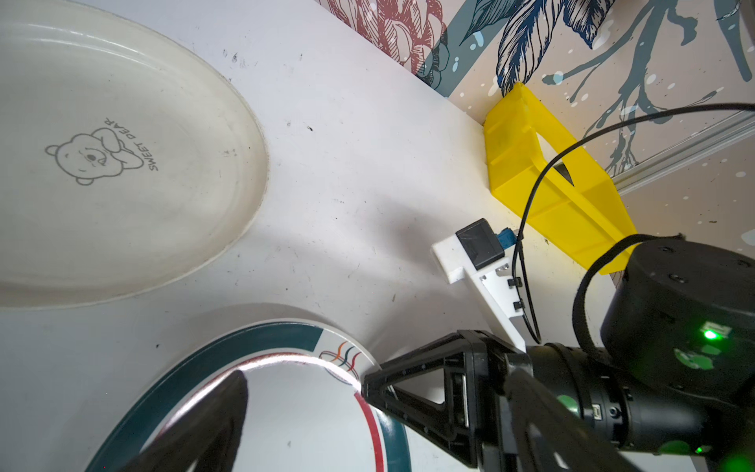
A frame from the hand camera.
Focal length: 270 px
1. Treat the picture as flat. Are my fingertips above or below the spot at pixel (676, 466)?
Above
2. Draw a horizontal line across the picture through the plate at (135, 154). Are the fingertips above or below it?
Below
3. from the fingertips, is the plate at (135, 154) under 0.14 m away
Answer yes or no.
No
